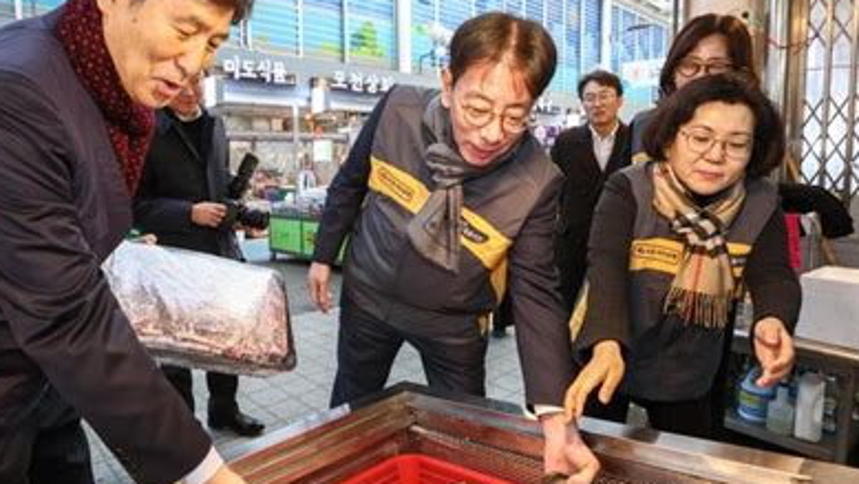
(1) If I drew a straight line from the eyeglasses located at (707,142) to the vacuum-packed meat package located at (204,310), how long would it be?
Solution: I'd say 1.14 m.
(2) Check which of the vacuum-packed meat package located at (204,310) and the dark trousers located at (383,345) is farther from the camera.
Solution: The dark trousers lies farther out.
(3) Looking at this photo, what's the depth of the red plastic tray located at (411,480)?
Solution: Roughly 1.42 m from the viewpoint.
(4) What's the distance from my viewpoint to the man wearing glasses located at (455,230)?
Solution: Depth: 1.73 m.
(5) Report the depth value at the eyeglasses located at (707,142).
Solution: Looks like 1.65 m.
